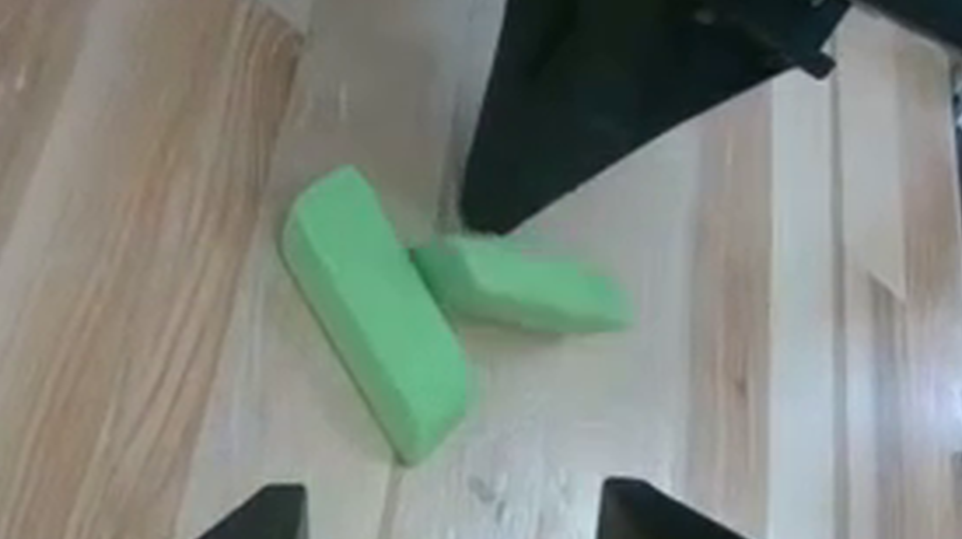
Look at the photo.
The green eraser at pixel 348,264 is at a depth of 22.3 centimetres.
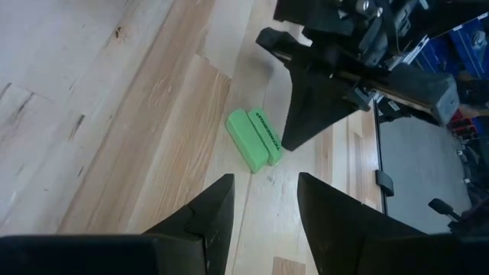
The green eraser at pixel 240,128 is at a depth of 22.5 centimetres.
